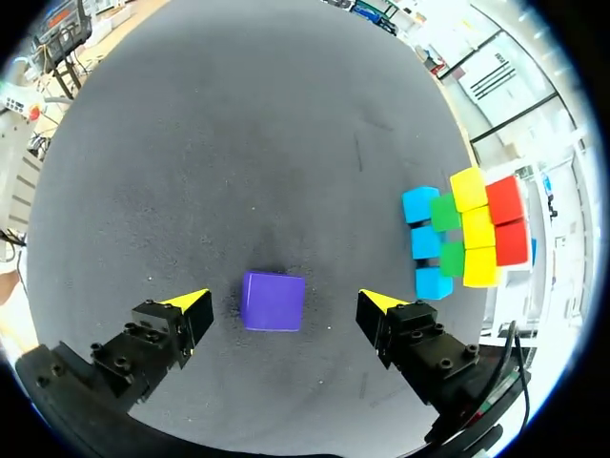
| dist the purple cube located at (272, 301) to the spot at (246, 391) | 8 centimeters |
| the spot at (417, 143) to the spot at (173, 280) dist | 28 centimeters |
| measured distance the spot at (290, 359) to the spot at (375, 241) | 11 centimeters |
| viewer distance to the spot at (375, 241) | 15 centimeters |
| line length the spot at (294, 380) to the spot at (306, 280) | 8 centimeters |
| the purple cube located at (272, 301)/the spot at (294, 380) closer to camera | the purple cube located at (272, 301) |
